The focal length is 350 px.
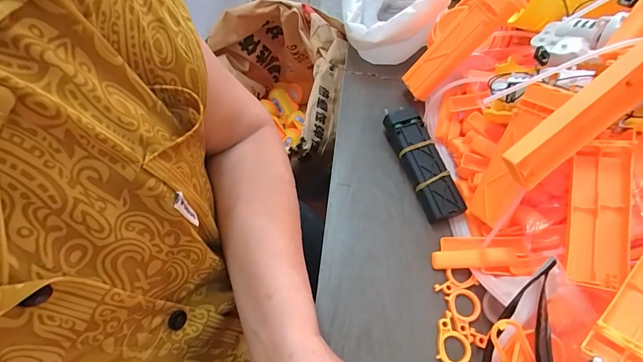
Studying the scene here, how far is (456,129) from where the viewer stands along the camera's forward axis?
13.15 inches

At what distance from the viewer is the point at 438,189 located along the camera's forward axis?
300 mm

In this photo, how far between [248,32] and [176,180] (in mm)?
683

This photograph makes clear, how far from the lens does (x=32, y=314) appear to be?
15.4 cm

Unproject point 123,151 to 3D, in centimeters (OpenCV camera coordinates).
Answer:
(-9.8, -1.4, 17.2)

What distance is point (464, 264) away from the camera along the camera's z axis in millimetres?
276

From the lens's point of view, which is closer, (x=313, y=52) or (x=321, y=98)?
(x=321, y=98)

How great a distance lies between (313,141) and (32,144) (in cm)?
40.0

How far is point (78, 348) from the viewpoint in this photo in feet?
0.570

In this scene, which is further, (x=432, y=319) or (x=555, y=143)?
(x=432, y=319)

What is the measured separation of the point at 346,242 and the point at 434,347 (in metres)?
0.105

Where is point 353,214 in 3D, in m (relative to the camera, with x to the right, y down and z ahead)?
(0.029, 0.030, 0.315)

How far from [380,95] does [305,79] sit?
59.9cm

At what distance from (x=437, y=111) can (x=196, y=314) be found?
0.906ft

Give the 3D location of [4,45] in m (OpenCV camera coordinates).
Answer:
(-0.126, -0.054, 0.137)

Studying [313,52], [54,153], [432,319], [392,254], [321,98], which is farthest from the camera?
[313,52]

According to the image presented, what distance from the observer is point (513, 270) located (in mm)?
266

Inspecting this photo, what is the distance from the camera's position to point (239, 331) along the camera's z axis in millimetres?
288

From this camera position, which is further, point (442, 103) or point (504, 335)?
point (442, 103)

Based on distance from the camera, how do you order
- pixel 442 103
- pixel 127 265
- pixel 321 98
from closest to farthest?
pixel 127 265
pixel 442 103
pixel 321 98

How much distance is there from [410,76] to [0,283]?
33.2 cm

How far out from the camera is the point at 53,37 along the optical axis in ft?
0.506

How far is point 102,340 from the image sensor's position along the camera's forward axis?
7.25 inches
